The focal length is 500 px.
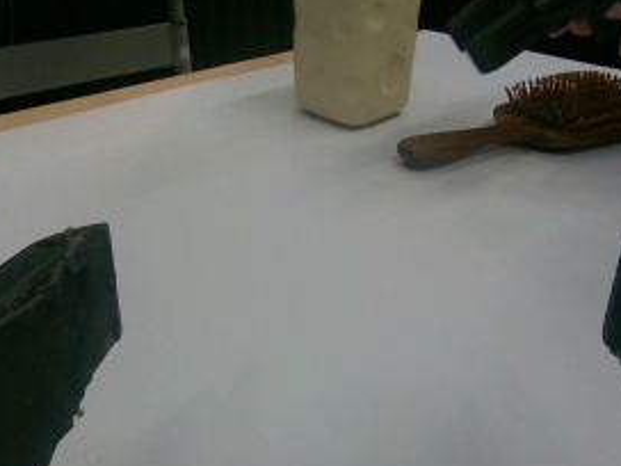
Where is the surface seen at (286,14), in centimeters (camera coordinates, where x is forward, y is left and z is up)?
(217.1, 10.6, 96.3)

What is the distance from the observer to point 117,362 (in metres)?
0.204

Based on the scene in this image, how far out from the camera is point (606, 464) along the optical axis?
0.562 feet

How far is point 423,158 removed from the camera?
1.129 feet

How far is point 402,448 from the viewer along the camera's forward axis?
0.574 feet

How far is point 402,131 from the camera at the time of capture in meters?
0.411

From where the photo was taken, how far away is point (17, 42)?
1.543 m

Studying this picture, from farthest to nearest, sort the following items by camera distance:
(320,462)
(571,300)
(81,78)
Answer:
1. (81,78)
2. (571,300)
3. (320,462)

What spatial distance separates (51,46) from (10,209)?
1.581 meters

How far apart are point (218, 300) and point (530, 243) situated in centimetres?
17.8

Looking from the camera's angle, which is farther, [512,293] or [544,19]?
[544,19]

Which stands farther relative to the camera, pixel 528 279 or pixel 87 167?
pixel 87 167

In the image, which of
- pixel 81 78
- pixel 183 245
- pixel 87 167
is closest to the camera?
pixel 183 245

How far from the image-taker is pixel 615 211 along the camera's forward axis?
0.312 meters

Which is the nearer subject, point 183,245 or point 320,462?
point 320,462

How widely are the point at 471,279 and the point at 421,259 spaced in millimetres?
28

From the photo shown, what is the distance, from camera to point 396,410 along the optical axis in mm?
189

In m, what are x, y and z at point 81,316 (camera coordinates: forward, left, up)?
(0.079, 0.037, -0.013)

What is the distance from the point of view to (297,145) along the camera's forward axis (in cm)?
38.4

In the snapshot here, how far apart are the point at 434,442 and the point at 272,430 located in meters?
0.058

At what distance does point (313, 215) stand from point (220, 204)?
0.194ft

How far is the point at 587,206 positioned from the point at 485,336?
0.503 feet

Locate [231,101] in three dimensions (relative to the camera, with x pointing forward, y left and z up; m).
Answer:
(0.461, 0.073, 0.122)
